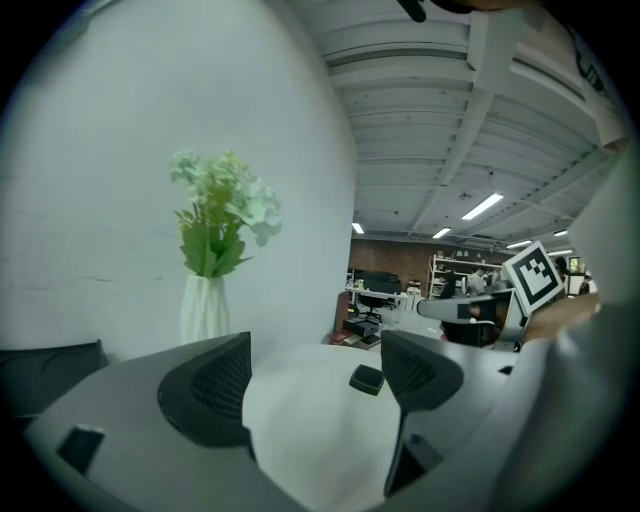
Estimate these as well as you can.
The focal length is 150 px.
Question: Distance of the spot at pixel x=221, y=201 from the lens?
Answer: I'd say 0.12 m.

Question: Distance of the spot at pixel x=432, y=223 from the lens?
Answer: I'd say 3.97 m.

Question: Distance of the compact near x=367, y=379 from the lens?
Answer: I'd say 0.26 m.

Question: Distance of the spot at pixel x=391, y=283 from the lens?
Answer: I'd say 3.28 m.

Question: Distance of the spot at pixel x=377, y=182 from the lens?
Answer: I'd say 2.62 m.

